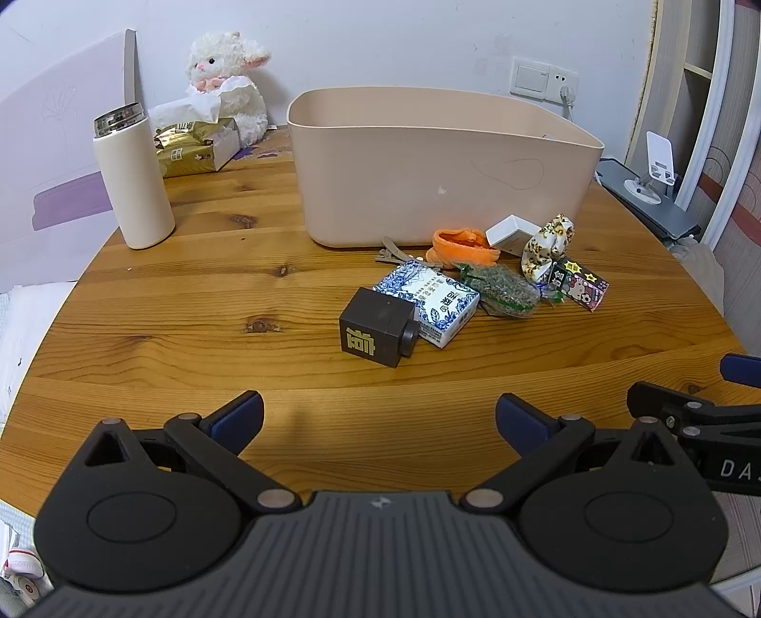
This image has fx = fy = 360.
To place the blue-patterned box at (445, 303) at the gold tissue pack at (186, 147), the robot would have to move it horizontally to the left in the image.
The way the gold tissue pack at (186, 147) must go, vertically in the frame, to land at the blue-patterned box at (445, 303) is down.
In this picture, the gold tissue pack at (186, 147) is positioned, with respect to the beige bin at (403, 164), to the left.
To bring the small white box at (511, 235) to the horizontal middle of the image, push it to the left.
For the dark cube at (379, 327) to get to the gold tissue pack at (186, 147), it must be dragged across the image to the left.
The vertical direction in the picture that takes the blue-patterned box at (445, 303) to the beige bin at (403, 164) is up.
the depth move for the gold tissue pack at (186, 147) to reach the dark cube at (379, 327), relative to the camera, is closer
